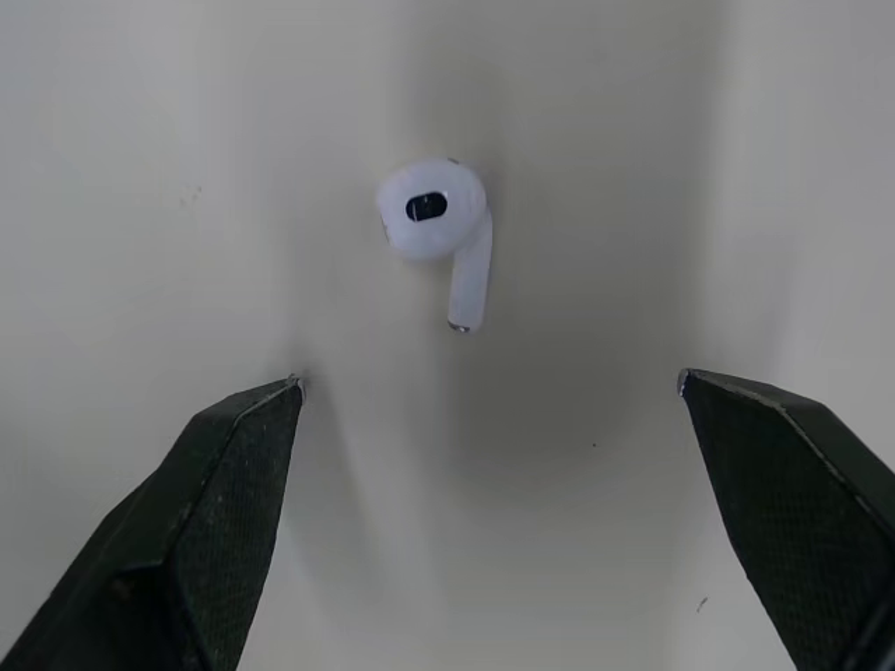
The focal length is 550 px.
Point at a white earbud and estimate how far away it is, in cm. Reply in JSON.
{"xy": [434, 201], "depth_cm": 9.3}
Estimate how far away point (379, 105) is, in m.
0.09
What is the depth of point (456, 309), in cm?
10.4
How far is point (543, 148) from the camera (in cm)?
9.2
